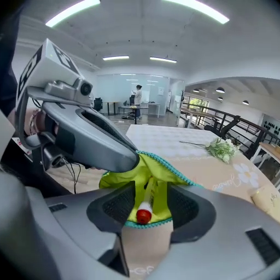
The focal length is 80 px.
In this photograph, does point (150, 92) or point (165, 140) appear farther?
point (150, 92)

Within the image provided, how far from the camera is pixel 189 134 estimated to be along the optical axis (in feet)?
1.848

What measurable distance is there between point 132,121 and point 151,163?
3.745 m

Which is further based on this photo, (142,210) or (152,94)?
(152,94)

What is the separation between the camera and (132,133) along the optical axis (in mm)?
544

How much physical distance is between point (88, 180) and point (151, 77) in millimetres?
5373

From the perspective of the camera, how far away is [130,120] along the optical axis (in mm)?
3924

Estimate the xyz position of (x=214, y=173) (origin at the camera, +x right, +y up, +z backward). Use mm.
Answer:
(291, -134, -234)

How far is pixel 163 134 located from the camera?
0.543 metres

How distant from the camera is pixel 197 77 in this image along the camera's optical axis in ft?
9.610

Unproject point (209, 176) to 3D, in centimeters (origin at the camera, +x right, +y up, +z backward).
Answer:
(25.3, -13.6, -22.7)

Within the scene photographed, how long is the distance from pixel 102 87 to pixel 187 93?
513.1cm

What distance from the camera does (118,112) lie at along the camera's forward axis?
15.683ft

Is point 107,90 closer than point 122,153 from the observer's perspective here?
No

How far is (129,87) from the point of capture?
4.292 meters

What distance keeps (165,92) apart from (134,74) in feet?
6.766

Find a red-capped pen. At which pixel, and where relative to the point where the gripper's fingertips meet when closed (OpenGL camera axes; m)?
[147,198], offset (0.001, -0.017, 0.017)

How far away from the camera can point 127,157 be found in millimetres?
73
